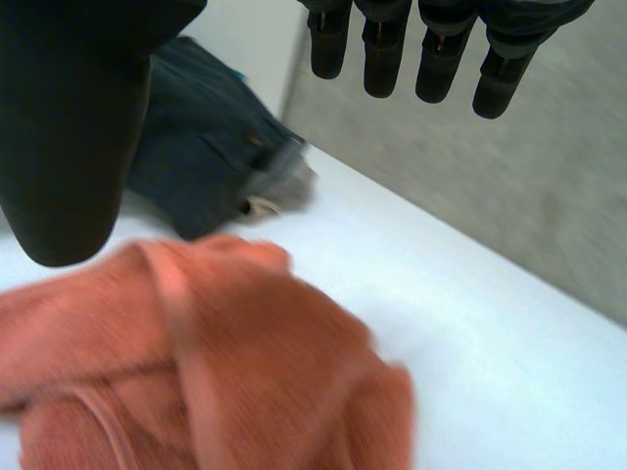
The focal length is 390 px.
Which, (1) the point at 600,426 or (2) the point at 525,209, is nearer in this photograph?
(1) the point at 600,426

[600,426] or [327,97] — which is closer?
[600,426]

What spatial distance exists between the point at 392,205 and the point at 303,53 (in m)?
0.418

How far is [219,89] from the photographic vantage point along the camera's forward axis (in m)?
0.480

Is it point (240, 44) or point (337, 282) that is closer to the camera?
point (337, 282)

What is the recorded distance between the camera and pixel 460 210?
2.185 feet

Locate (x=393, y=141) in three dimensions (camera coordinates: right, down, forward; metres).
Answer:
(0.158, -0.172, 0.734)

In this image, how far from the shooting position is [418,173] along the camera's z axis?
0.708 metres

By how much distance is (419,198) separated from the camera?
71.5 cm

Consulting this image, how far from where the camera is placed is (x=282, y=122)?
0.928 metres

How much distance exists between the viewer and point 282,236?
48.8 centimetres

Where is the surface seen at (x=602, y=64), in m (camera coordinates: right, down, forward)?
(0.381, -0.219, 0.499)

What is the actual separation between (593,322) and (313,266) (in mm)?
389

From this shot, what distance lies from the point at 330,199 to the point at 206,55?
27.6 cm

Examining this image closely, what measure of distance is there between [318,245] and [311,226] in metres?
0.040

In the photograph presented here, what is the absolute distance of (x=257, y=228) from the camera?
0.486 meters

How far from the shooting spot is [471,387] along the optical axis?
370mm
